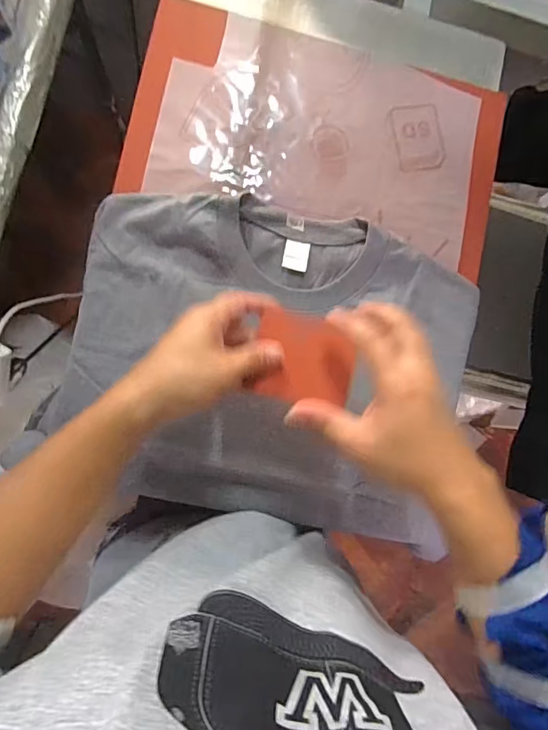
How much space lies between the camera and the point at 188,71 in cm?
49.3

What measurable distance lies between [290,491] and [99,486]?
210 millimetres

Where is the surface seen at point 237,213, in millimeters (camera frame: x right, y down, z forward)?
(-37, -154, 474)

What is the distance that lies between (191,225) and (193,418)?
19.3cm

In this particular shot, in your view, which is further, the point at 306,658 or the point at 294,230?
the point at 294,230

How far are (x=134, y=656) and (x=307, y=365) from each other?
23.6 cm

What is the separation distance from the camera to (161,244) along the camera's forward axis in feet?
1.538

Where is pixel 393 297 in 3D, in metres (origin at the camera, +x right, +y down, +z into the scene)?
(0.127, -0.072, 0.494)

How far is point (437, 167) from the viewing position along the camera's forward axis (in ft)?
1.716

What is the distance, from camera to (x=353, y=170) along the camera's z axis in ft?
1.673

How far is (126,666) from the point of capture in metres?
0.225

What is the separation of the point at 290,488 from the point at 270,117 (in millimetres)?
398

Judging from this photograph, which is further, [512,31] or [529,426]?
[512,31]

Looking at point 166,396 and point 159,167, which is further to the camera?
point 159,167

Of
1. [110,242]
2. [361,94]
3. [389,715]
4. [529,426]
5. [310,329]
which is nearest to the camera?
[389,715]

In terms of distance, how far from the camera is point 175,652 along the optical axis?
242mm

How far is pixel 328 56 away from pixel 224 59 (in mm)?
115

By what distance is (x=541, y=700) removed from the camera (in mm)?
289

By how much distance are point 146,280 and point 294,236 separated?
0.159m

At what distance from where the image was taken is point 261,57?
50.4 centimetres

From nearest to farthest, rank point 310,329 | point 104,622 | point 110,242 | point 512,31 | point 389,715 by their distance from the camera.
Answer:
point 389,715, point 104,622, point 310,329, point 110,242, point 512,31

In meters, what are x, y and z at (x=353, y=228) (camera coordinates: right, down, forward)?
(0.084, -0.146, 0.495)

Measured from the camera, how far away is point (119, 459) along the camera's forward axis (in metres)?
0.335
